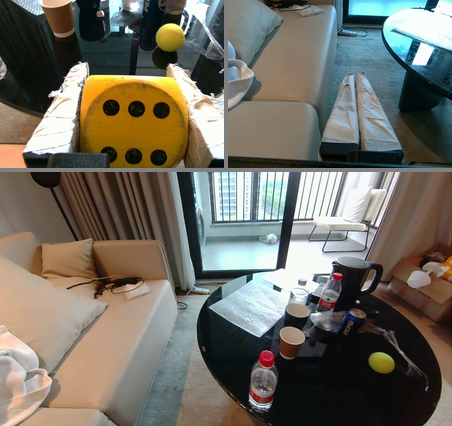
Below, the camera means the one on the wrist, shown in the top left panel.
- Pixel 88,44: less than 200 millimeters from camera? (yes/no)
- no
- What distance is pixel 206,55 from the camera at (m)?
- 0.429 meters
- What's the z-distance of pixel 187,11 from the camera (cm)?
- 55.1 centimeters
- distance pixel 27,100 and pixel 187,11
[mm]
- 525 millimeters
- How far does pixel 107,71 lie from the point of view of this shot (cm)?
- 39.7 centimeters
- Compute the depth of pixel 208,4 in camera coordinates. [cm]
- 58.8 centimeters
